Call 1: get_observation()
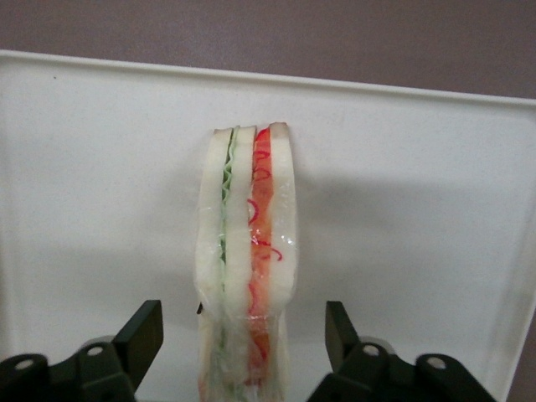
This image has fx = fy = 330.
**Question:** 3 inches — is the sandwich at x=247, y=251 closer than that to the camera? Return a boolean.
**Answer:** false

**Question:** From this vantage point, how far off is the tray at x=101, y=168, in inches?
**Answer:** Looks like 8.3 inches.

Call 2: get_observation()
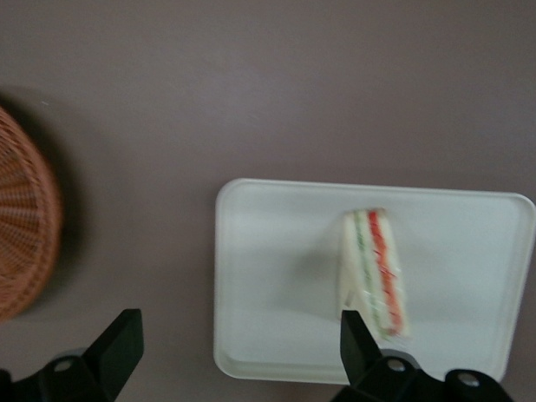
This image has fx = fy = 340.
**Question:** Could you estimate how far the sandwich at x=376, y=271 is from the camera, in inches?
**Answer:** Roughly 13.9 inches from the viewpoint.

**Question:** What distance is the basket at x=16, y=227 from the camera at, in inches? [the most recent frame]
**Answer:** I'd say 15.9 inches.

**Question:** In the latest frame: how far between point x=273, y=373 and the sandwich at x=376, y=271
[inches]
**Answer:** About 8.2 inches apart.

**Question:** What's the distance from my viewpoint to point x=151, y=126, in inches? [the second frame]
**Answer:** Around 15.4 inches.

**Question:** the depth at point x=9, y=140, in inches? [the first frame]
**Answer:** Roughly 8.2 inches from the viewpoint.

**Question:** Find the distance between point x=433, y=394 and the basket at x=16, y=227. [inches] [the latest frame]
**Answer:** 18.4 inches

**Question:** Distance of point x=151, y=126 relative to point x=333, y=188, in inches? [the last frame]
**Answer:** They're about 8.8 inches apart.

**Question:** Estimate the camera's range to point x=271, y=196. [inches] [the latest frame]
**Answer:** Somewhere near 15.8 inches.

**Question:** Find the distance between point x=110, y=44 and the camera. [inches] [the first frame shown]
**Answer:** Close to 7.6 inches.

